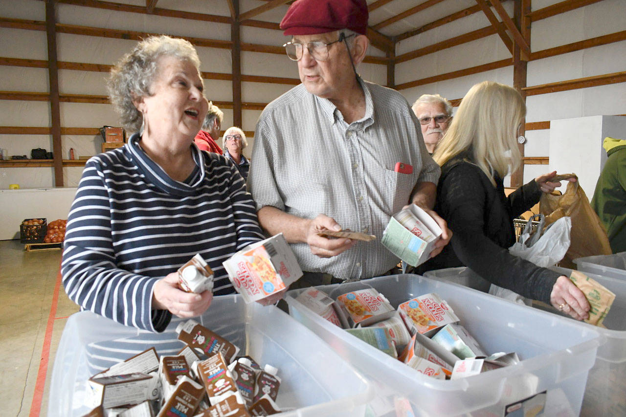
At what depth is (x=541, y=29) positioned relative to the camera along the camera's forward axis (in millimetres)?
8203

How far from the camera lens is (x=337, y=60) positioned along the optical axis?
137cm

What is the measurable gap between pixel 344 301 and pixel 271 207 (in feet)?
1.24

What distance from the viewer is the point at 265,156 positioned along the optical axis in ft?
4.64

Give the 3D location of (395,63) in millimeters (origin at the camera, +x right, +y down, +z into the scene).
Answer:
(2134, -3726, 11836)

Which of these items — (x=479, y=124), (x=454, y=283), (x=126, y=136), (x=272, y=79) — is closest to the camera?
(x=454, y=283)

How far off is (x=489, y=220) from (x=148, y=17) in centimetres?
928

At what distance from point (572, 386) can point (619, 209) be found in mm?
1832

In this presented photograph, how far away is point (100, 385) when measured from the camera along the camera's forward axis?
32.0 inches

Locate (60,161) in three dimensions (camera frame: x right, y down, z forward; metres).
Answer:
(-4.64, -0.87, 8.45)

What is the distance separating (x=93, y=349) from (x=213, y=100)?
9.24 metres

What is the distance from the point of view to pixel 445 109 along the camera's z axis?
2539mm

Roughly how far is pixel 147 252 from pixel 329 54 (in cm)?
75

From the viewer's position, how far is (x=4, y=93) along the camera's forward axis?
25.9 ft

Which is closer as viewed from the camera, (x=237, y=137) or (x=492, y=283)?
(x=492, y=283)

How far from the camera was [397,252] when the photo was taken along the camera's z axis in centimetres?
123

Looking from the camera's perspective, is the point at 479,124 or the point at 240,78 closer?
the point at 479,124

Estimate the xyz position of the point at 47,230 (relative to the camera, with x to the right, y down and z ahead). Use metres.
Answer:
(-4.16, 0.34, 7.19)

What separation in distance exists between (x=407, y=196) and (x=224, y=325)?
725mm

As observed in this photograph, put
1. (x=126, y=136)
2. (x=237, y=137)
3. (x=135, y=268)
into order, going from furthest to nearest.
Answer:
1. (x=126, y=136)
2. (x=237, y=137)
3. (x=135, y=268)

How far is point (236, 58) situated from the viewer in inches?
388

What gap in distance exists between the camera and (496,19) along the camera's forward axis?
8367 mm
